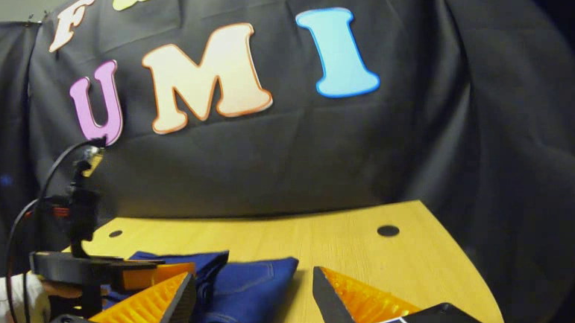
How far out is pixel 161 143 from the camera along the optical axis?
678mm

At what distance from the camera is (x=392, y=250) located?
45.9 cm

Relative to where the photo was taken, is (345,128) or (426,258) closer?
(426,258)

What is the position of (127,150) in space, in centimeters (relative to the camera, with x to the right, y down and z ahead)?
(-55.7, -5.0, 69.5)

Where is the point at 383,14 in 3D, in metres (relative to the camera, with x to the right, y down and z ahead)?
(0.295, -0.471, 0.511)

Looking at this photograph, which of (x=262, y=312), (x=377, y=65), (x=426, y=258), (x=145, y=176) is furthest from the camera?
(x=145, y=176)

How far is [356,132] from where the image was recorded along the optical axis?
24.36 inches

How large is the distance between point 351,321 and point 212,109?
65.3cm

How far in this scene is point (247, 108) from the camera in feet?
2.052

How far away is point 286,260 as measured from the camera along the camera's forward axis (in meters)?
0.413

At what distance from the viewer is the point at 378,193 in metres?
0.676

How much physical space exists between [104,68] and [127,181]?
1.649 ft

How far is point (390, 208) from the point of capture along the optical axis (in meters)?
0.641

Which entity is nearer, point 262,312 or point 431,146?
point 262,312

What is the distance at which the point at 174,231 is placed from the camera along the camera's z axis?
679 mm

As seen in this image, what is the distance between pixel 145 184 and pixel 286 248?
0.565 m

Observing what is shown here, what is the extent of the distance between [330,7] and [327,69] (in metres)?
0.224
